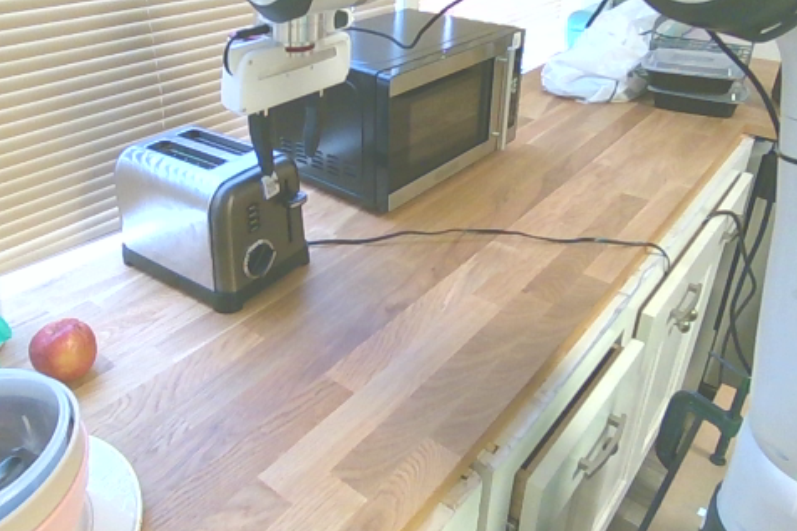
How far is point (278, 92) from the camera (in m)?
0.82
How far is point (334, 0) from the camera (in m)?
0.69
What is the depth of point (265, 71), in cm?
79.6
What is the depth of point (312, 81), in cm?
86.4
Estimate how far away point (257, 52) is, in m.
0.77
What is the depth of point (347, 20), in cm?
85.5
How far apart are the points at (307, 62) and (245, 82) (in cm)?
10.5
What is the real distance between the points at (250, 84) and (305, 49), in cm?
8.4
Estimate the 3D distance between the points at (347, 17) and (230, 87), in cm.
18.2
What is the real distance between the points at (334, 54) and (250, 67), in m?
0.15
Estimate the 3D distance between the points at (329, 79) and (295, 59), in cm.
7.2
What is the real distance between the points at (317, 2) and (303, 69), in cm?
18.3
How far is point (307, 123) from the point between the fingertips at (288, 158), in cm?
5.5
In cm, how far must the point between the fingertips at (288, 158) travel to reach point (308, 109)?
7.1
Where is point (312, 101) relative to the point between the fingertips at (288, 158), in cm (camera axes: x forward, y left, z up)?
-0.9, -3.2, 7.5
